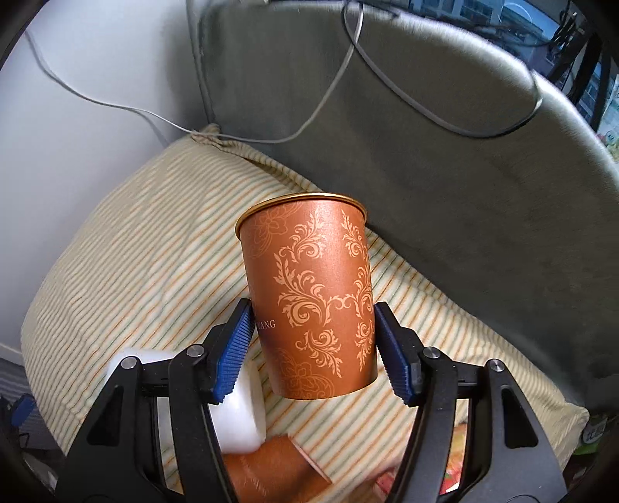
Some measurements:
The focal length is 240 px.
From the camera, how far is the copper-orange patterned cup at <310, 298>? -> about 9.1 centimetres
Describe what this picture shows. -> A black gripper with blue pads holds a copper-orange cup with a floral pattern above a striped fabric surface, with a grey padded surface and loose cables behind it.
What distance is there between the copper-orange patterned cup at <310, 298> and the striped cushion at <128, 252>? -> about 23.0 centimetres
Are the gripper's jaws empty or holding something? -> Holding something
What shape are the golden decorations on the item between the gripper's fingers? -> They are curling, leafy scrolls.
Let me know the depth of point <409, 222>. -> about 22.4 centimetres
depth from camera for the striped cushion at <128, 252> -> about 20.5 centimetres
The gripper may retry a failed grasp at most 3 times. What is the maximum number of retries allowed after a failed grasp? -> 3 times
